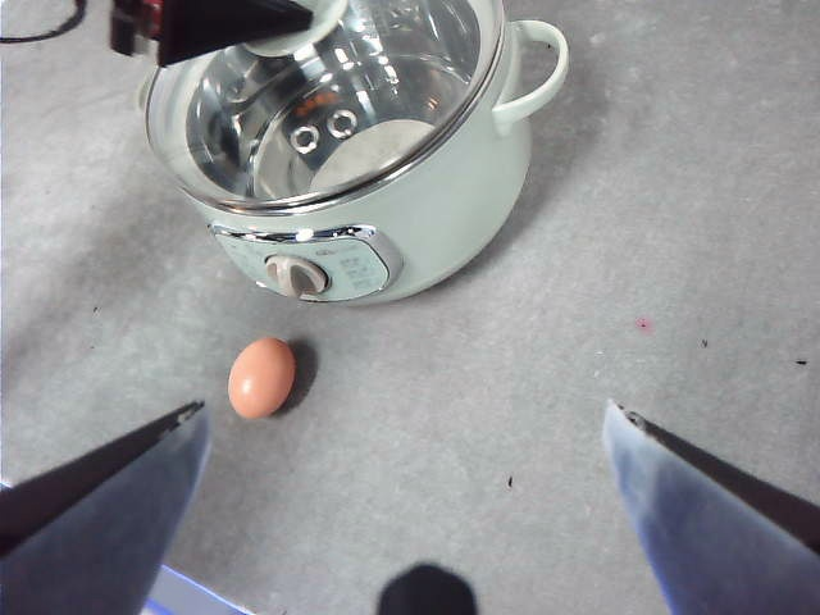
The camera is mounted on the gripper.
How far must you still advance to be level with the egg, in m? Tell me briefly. About 0.23 metres, forward only.
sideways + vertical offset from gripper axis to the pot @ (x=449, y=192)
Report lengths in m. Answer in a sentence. I'd say 0.02 metres right and 0.01 metres up.
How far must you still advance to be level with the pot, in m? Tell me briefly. About 0.22 metres.
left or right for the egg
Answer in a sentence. I'm going with left.
